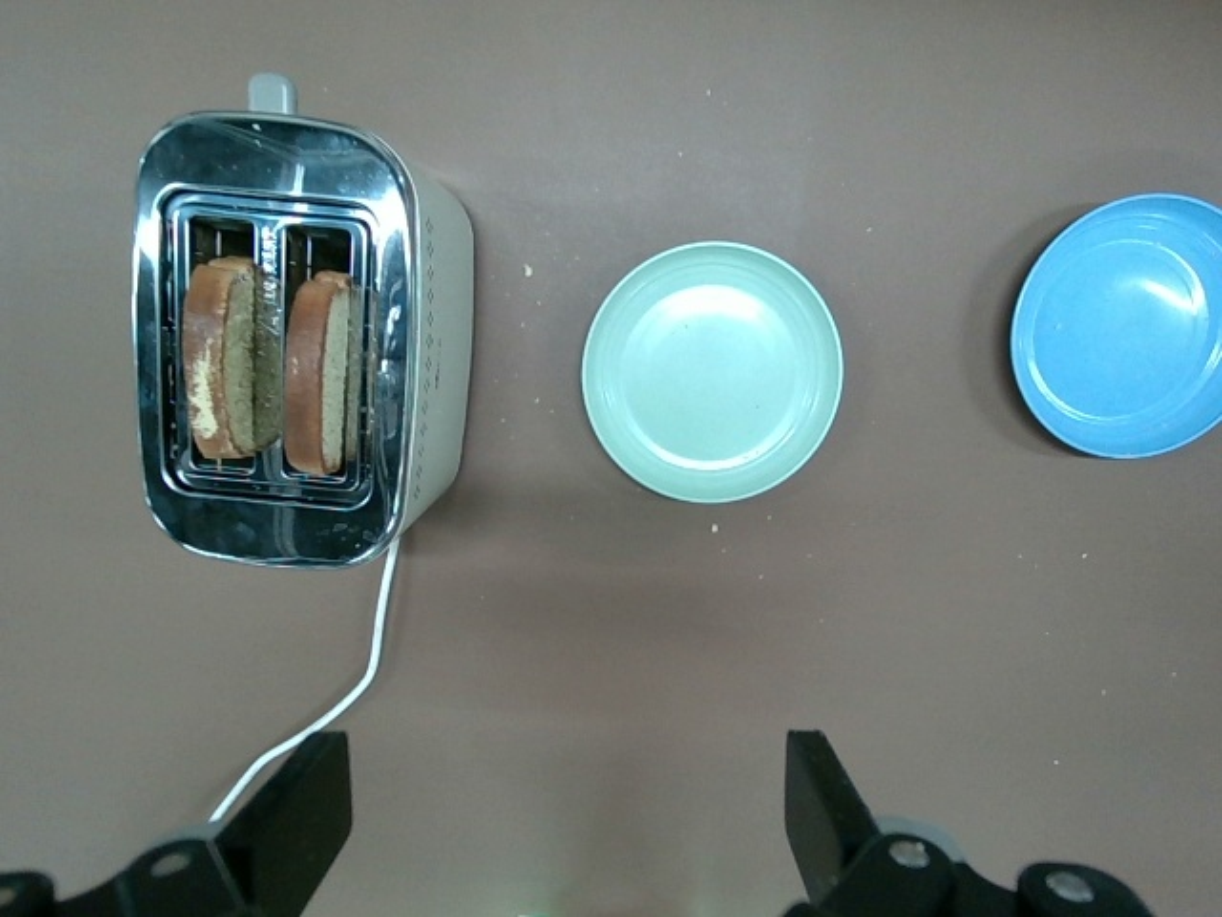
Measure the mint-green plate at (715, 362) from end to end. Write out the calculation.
Physical span ≈ 19.9 cm
Edge pixels: (583, 372), (842, 372)
Span in pixels = 842 − 583 = 259 px
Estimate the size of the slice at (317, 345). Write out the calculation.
Physical span ≈ 10.5 cm
Edge pixels: (312, 474), (321, 272)
Span in pixels = √((321 − 312)² + (474 − 272)²) = 202 px
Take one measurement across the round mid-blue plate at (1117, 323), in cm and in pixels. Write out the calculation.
Physical span ≈ 19.5 cm
Edge pixels: (1116, 201), (1116, 457)
Span in pixels = 457 − 201 = 256 px
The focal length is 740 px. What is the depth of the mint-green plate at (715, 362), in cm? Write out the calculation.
Depth = focal length × physical span / span in pixels = 740 × 19.9 / 259 = 56.9 cm
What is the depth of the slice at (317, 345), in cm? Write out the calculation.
Depth = focal length × physical span / span in pixels = 740 × 10.5 / 202 = 38.5 cm
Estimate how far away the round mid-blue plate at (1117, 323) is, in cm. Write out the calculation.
Depth = focal length × physical span / span in pixels = 740 × 19.5 / 256 = 56.4 cm
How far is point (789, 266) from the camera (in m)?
0.548
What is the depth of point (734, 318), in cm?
57.0
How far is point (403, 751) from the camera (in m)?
0.650
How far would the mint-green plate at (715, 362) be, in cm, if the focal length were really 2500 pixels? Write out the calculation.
Depth = focal length × physical span / span in pixels = 2500 × 19.9 / 259 = 192.1 cm
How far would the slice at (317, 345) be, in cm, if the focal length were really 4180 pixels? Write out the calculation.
Depth = focal length × physical span / span in pixels = 4180 × 10.5 / 202 = 217.3 cm
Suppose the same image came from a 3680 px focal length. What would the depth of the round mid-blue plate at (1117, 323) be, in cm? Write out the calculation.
Depth = focal length × physical span / span in pixels = 3680 × 19.5 / 256 = 280.3 cm
